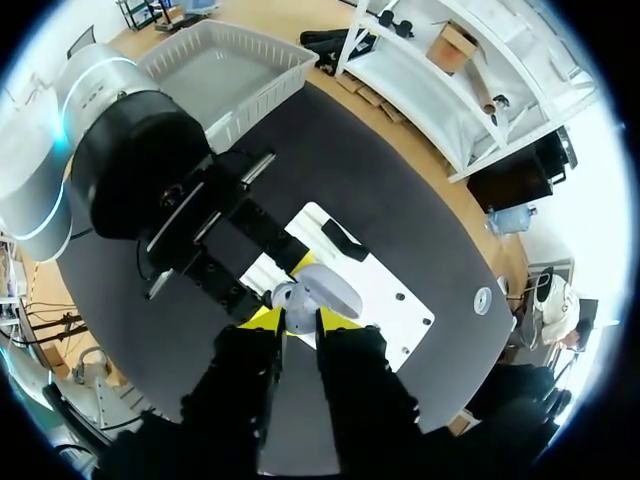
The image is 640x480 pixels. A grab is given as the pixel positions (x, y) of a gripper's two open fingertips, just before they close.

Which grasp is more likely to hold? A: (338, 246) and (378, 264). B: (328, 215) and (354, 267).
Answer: B

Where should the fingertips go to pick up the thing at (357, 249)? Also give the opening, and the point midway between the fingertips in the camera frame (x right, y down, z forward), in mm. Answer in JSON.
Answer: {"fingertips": [[331, 253], [349, 230]], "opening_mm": 42, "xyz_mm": [45, 12, 288]}

